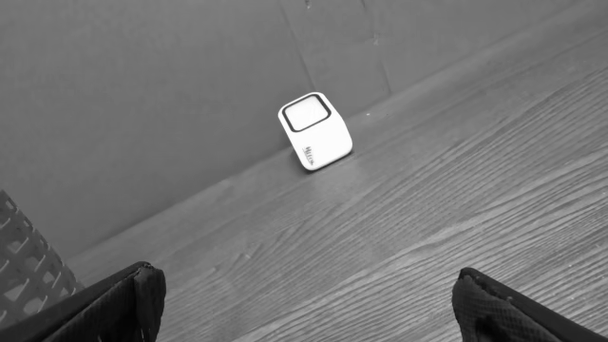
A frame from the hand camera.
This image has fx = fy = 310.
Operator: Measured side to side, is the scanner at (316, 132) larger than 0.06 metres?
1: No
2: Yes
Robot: 2: Yes
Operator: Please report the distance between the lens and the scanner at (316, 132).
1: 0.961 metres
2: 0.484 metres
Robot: 2: 0.484 metres
